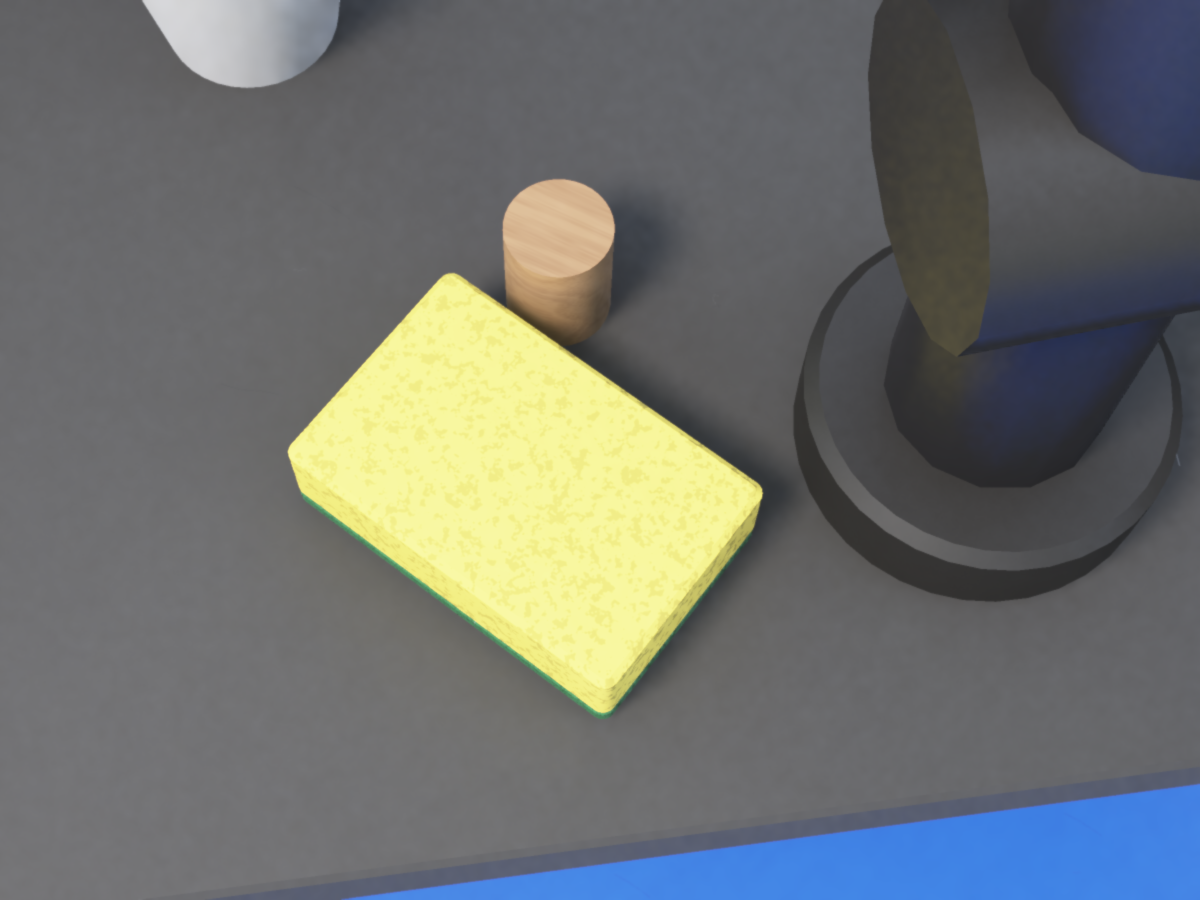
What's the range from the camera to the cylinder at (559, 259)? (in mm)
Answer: 564
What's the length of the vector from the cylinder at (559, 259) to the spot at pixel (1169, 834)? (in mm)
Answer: 1021
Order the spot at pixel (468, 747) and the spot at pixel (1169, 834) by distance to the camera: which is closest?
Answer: spot at pixel (468, 747)
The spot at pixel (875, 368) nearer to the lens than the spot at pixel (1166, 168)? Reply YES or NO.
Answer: NO
